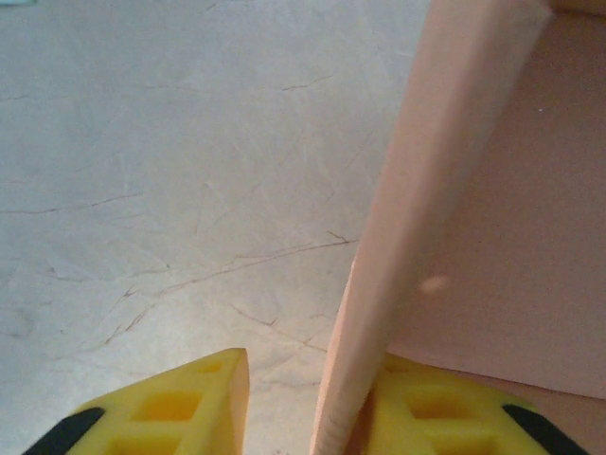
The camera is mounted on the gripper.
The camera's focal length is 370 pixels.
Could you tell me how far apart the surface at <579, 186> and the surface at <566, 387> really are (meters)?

0.079 m

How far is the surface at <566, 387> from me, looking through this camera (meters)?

0.144 m

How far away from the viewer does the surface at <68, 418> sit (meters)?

0.061 m

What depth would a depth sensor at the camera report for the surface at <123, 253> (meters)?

0.123 m

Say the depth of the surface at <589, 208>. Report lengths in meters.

0.130 m

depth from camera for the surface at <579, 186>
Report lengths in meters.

0.128 m

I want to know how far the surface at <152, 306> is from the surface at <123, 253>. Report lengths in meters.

0.021 m

